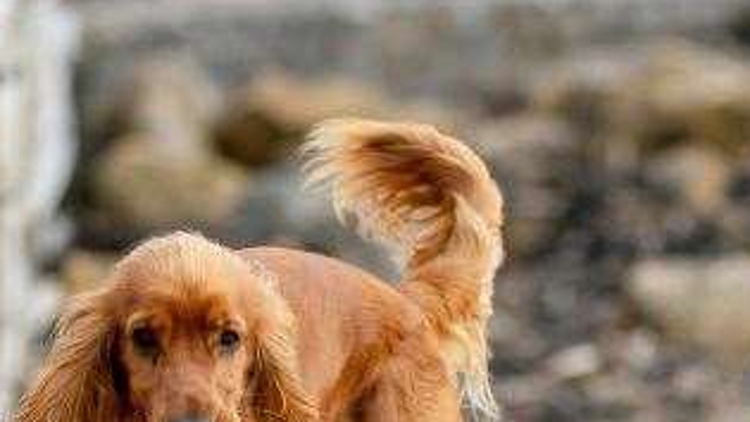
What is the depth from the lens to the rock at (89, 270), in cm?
1253.5
